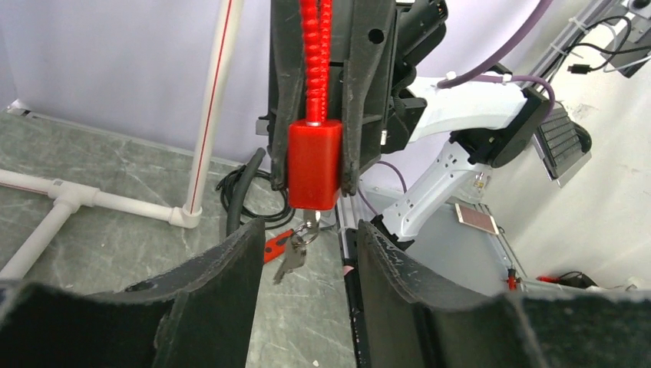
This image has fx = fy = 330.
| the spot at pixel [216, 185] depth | 71.9 cm |
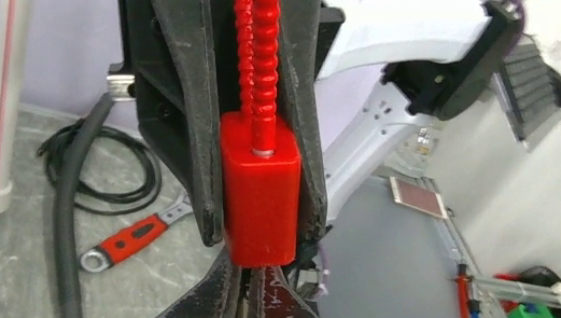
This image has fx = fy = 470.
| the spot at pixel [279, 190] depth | 10.8 cm |
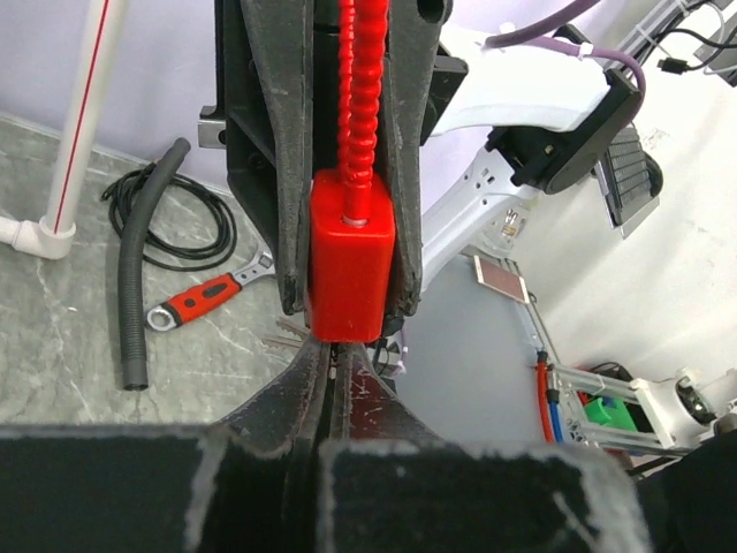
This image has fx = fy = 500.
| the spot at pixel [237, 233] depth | 72.1 cm |
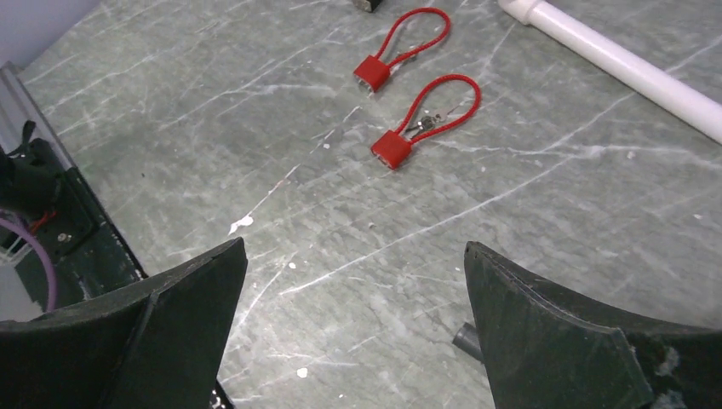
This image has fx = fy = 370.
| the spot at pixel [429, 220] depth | 38.2 cm |
